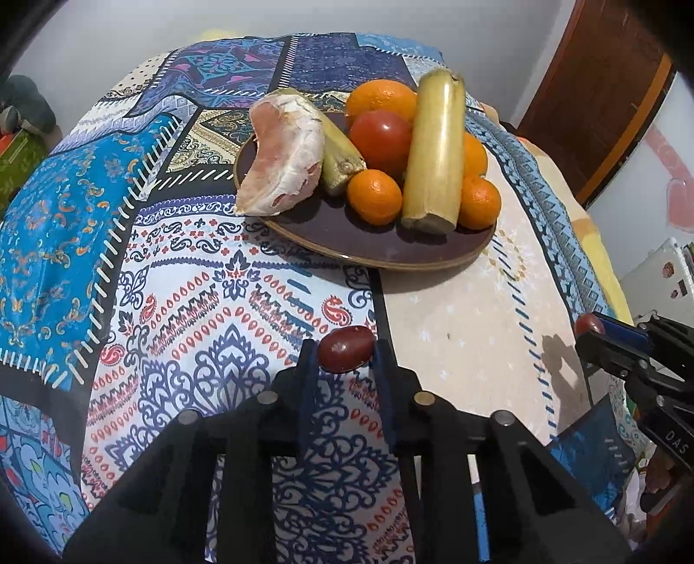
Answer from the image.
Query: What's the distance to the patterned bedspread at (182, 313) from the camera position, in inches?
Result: about 4.7 inches
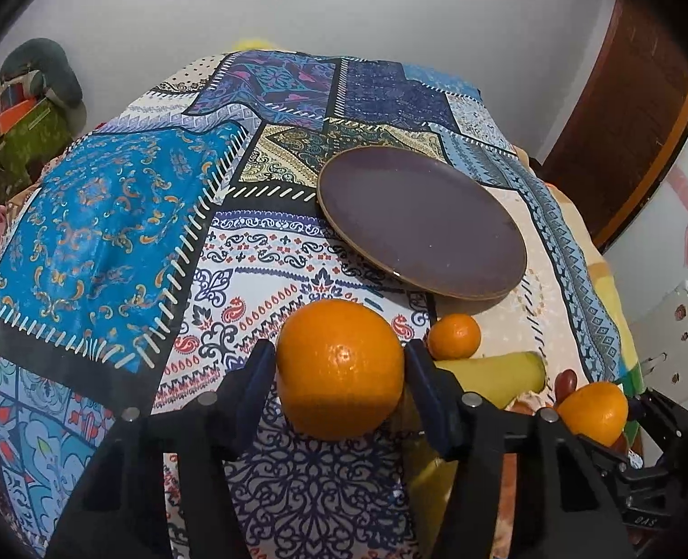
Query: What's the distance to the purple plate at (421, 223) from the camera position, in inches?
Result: about 8.8 inches
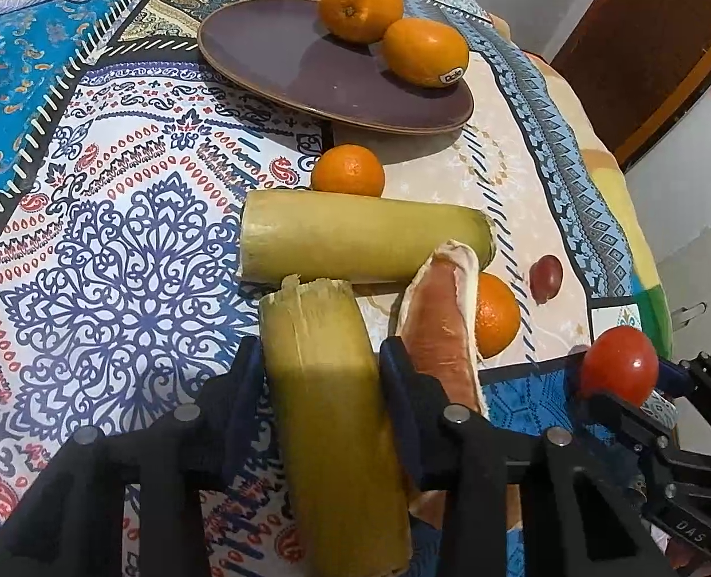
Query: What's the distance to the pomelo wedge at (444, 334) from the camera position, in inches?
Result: about 4.5 inches
